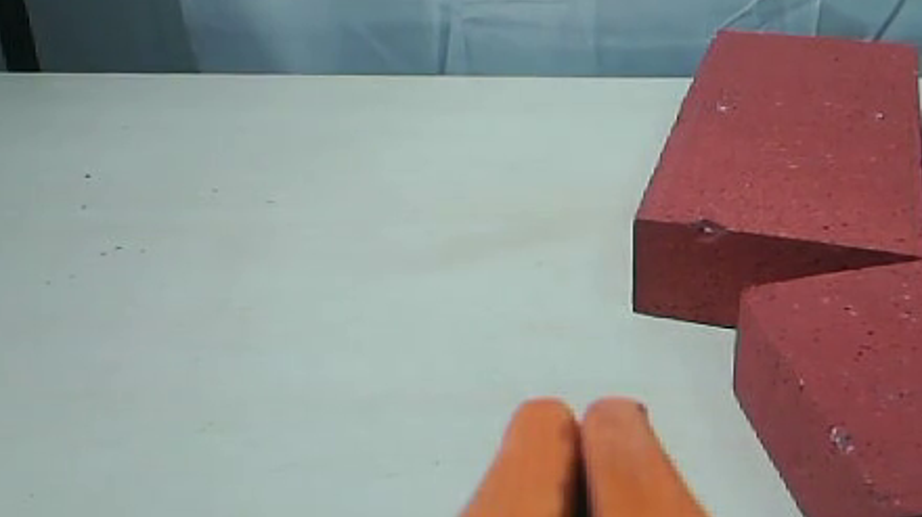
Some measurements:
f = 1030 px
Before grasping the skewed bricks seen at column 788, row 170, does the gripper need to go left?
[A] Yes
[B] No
[B]
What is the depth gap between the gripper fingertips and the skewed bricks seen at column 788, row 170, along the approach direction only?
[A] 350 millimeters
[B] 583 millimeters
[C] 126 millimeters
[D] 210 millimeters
[A]
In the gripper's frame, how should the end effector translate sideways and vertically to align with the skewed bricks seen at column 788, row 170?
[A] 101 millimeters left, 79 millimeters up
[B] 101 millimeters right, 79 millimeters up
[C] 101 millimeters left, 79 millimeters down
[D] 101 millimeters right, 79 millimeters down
[D]
